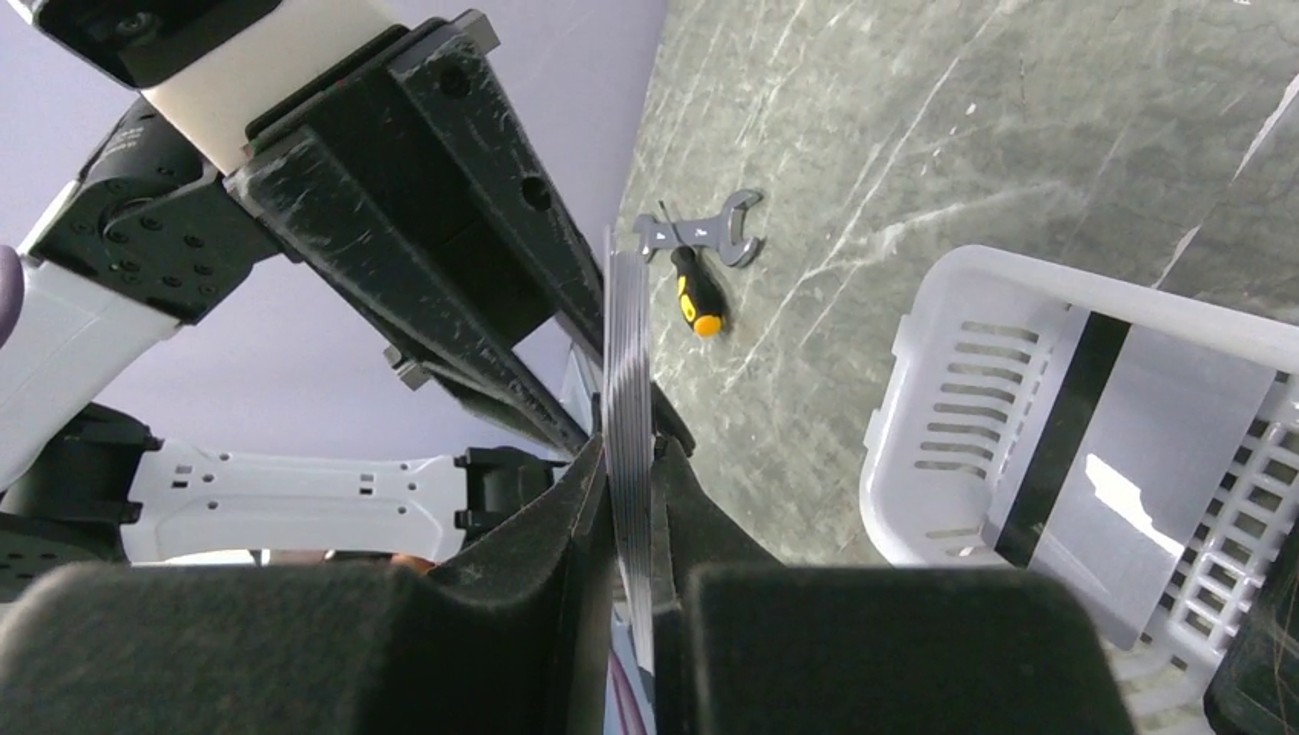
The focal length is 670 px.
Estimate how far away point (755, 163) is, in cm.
41.3
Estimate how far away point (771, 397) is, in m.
0.380
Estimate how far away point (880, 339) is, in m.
0.296
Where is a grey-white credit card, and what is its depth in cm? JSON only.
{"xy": [1125, 450], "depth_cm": 18.4}
